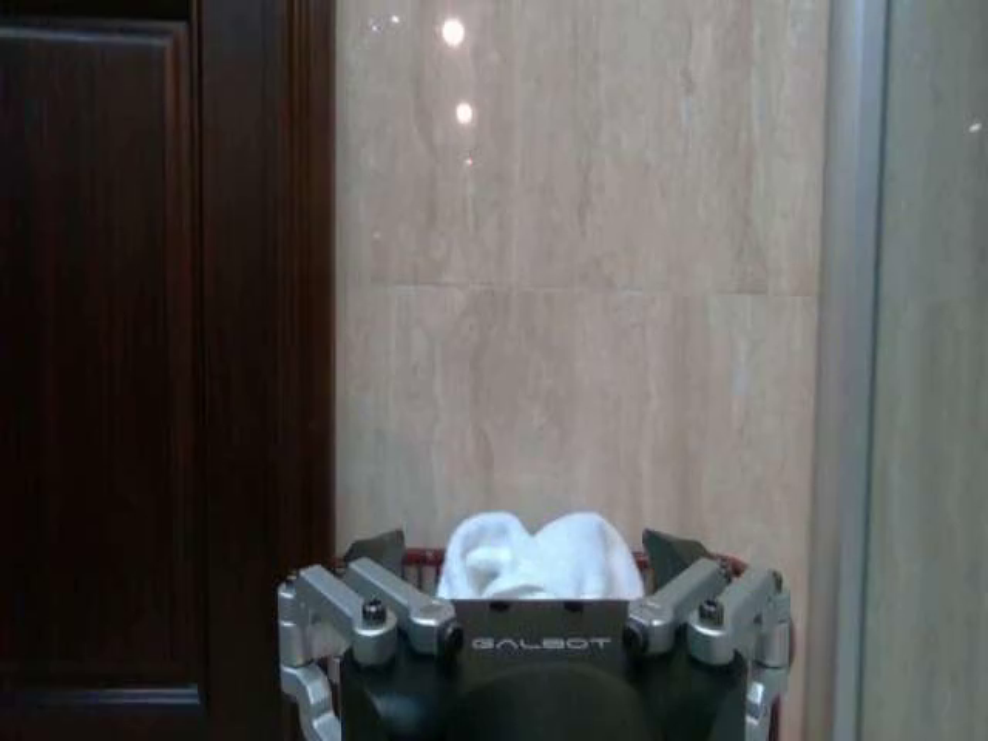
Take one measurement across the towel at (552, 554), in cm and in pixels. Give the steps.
Real span ≈ 16.2 cm
Endpoints: (447, 554), (632, 555)
Apparent span = √((632 - 447)² + (555 - 554)²) = 185 px
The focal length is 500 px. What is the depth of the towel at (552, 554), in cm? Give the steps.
Depth = focal length × real span / apparent span = 500 × 16.2 / 185 = 43.8 cm
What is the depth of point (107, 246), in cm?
59.8
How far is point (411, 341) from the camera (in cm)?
51.4
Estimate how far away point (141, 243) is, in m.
0.599
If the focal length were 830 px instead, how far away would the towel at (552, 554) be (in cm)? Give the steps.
Depth = focal length × real span / apparent span = 830 × 16.2 / 185 = 72.7 cm
